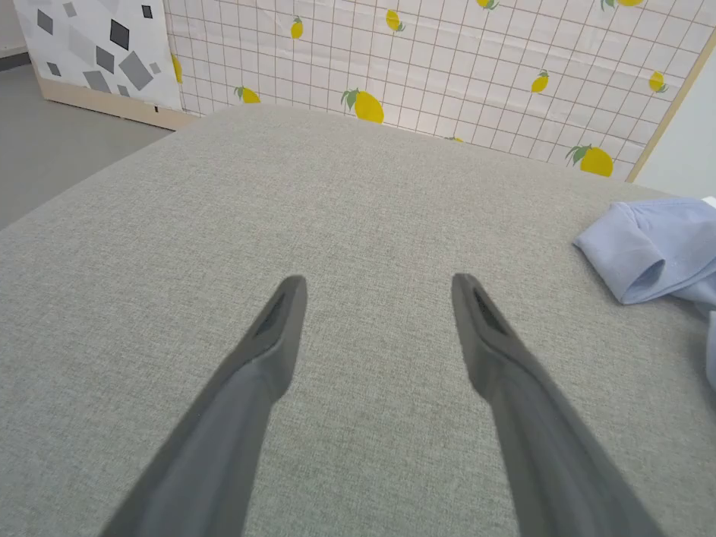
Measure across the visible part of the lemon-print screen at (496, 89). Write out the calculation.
Real span ≈ 125.4 cm
Edges: (180, 89), (679, 89)
Span in pixels = 679 − 180 = 499 px
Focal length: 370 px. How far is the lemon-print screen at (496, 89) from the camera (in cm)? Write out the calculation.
Depth = focal length × real span ÷ span in pixels = 370 × 125.4 ÷ 499 = 93.0 cm
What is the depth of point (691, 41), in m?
0.710
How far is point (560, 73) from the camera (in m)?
0.805
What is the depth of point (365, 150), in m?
0.388
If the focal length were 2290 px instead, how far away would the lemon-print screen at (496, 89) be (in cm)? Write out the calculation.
Depth = focal length × real span ÷ span in pixels = 2290 × 125.4 ÷ 499 = 575.5 cm
